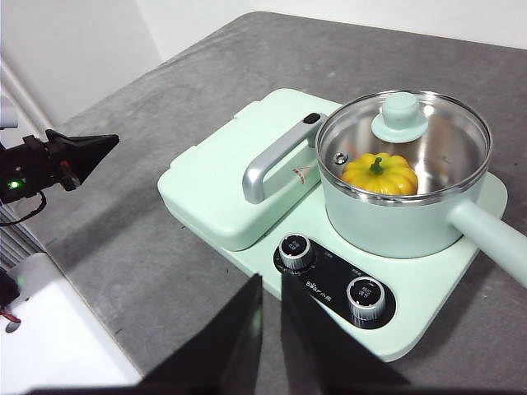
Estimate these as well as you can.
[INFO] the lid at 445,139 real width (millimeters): 102
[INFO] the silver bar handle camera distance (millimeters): 424
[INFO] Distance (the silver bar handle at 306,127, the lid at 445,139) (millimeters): 145
